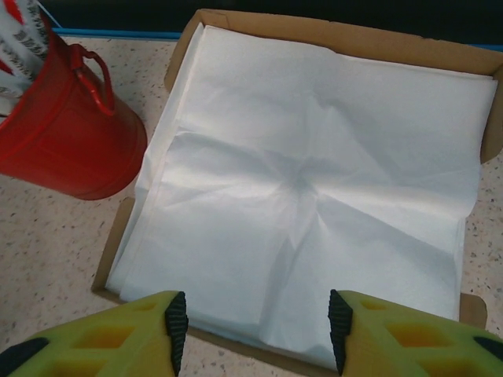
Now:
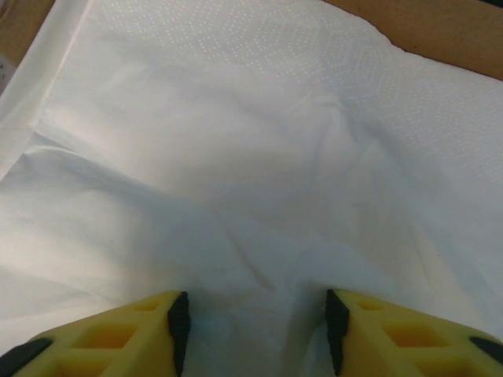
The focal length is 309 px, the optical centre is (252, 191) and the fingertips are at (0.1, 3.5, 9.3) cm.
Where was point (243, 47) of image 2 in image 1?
[267, 73]
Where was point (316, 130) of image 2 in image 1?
[303, 106]
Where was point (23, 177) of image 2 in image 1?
[177, 145]
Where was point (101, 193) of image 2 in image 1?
[209, 148]
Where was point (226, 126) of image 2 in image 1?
[262, 110]
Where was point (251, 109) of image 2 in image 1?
[273, 101]
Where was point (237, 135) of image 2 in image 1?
[267, 113]
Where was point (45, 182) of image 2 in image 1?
[185, 146]
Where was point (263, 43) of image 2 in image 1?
[277, 70]
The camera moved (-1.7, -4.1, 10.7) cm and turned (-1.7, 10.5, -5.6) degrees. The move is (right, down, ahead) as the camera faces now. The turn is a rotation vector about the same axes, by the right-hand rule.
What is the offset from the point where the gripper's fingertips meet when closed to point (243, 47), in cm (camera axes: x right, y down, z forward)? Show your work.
Match in image 1: (267, 73)
Lens distortion: small
Without the rotation = (267, 73) rotated by (1.7, -10.5, 5.6) degrees = (222, 61)
Shift in x = 222 - 243 = -21 px
Pixels from centre = 222 - 252 = -30 px
Depth = (focal length · move right - pixels from centre · move ahead) / shift = (309 · (-1.7) - (-30) · 10.7) / (-21) = (-525.3 - (-321)) / (-21) = -204.3 / (-21) = 9.7 cm
Right of the camera = (x - centre x) · depth / focal length = (243 - 252) · 9.7 / 309 = -0.3 cm
Down from the camera = (y - centre y) · depth / focal length = (47 - 191) · 9.7 / 309 = -4.5 cm
Offset = (right, down, depth) - fingertips = (-0.3, -4.5, 9.7) - (0.1, 3.5, 9.3) = (-0.4, -8.0, 0.4) cm
Would closing now pinch that exact spot? no
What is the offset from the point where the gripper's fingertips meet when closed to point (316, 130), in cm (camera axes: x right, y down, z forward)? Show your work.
Match in image 1: (303, 106)
Lens distortion: small
Without the rotation = (303, 106) rotated by (1.7, -10.5, 5.6) degrees = (255, 100)
Shift in x = 255 - 316 = -61 px
Pixels from centre = 255 - 252 = 3 px
Depth = (focal length · move right - pixels from centre · move ahead) / shift = (309 · (-1.7) - 3 · 10.7) / (-61) = (-525.3 - 32.1) / (-61) = -557.4 / (-61) = 9.1 cm
Right of the camera = (x - centre x) · depth / focal length = (316 - 252) · 9.1 / 309 = 1.9 cm
Down from the camera = (y - centre y) · depth / focal length = (130 - 191) · 9.1 / 309 = -1.8 cm
Offset = (right, down, depth) - fingertips = (1.9, -1.8, 9.1) - (0.1, 3.5, 9.3) = (1.8, -5.3, -0.2) cm
Would closing now pinch that exact spot? no
